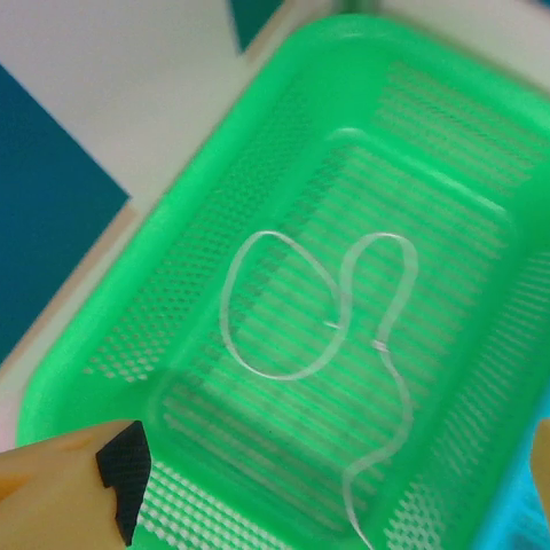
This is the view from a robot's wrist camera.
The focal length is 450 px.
the green basket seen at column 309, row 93 lateral side relative to the gripper - left
Fingers up or down in cam image for the green basket - up
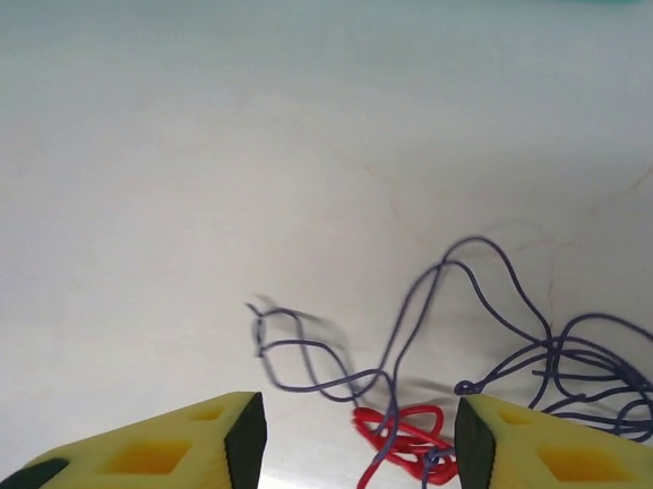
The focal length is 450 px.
the small red knot seen at column 404, row 435 lateral side relative to the gripper - right
Fingers up or down in cam image for the small red knot seen at column 404, row 435 - down
